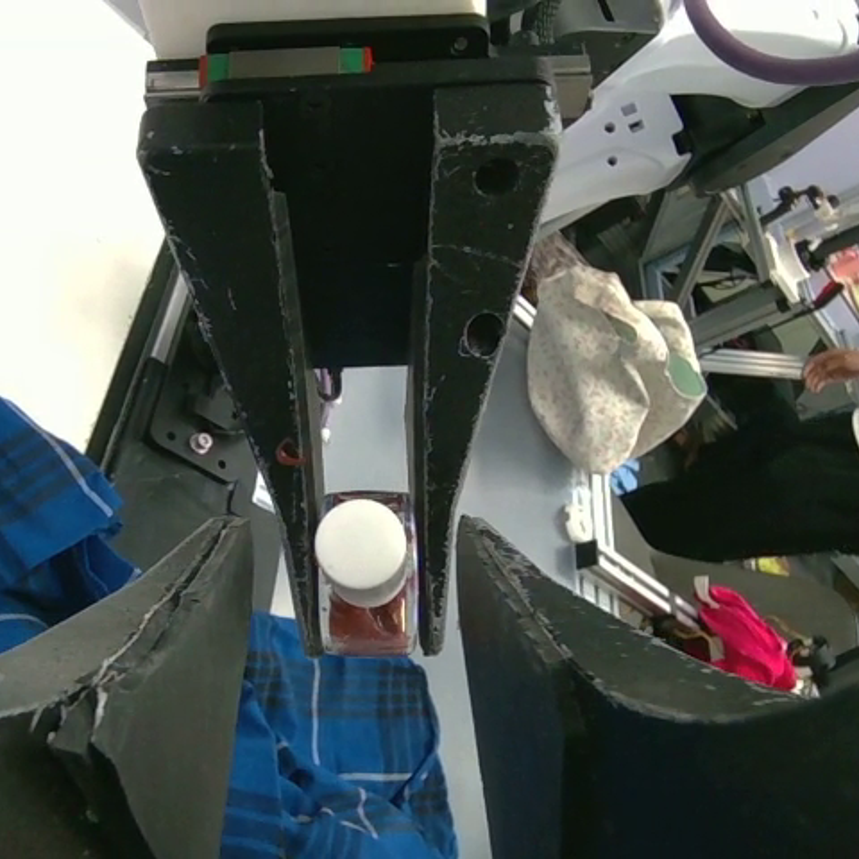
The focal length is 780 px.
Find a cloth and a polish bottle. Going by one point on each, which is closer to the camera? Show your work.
Cloth: at (337, 777), depth ≈ 45.4 cm
Polish bottle: at (364, 537), depth ≈ 13.4 cm
Comparison: 13.4 < 45.4
Closer to the camera: polish bottle
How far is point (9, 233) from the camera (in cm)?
46.0
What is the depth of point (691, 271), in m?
2.36
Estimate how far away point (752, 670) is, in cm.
87.0
